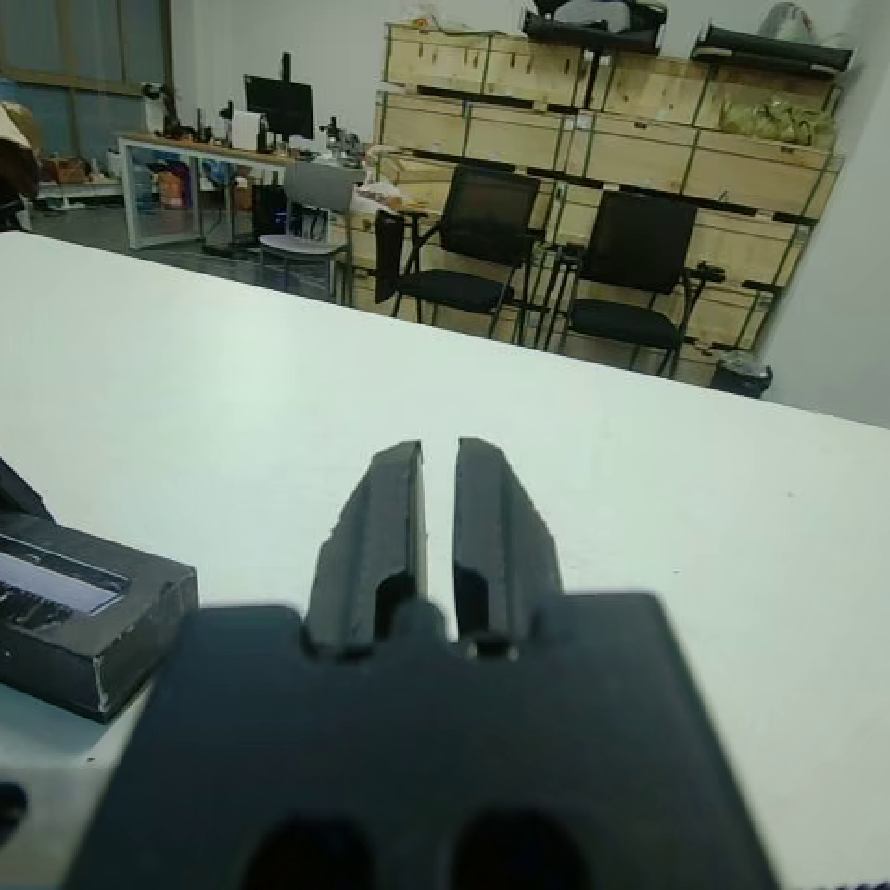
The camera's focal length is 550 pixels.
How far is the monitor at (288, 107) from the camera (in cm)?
375.7
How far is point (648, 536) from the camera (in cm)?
35.8
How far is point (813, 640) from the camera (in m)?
0.29
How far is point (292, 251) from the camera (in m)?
2.57
